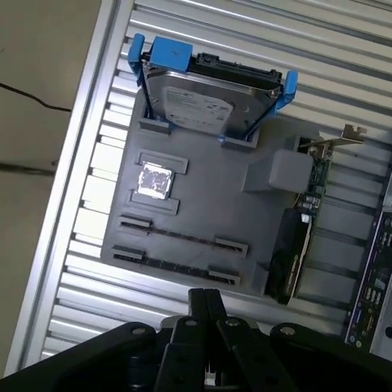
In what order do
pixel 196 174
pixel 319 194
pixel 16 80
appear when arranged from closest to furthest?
pixel 319 194, pixel 196 174, pixel 16 80

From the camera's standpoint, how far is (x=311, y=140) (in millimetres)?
332

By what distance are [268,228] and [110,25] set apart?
299mm

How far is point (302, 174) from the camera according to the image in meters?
0.24

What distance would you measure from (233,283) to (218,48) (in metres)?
0.27

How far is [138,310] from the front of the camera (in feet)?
1.22

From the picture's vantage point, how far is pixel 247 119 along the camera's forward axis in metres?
0.29

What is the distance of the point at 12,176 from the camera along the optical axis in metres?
1.11

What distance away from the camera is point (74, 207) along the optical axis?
0.37 metres

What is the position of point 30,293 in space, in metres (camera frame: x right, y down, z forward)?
(-0.193, 0.114, 0.364)

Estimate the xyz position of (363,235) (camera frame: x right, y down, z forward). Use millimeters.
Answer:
(198, 47, 389)

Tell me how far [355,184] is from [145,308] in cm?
28.7

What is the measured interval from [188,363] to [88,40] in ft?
4.15

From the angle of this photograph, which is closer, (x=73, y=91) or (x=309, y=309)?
(x=309, y=309)

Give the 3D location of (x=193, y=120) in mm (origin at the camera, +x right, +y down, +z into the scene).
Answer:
(-3, -75, 323)

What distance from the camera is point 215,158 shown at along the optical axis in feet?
1.21

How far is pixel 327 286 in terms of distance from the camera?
38.7 cm

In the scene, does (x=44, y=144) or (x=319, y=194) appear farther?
(x=44, y=144)

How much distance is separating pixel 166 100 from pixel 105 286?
22.3 centimetres

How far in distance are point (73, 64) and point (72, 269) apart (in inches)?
38.32

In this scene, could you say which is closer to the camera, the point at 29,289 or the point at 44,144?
the point at 29,289

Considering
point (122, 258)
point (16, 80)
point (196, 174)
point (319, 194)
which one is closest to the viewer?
point (319, 194)

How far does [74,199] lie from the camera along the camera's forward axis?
0.37 meters
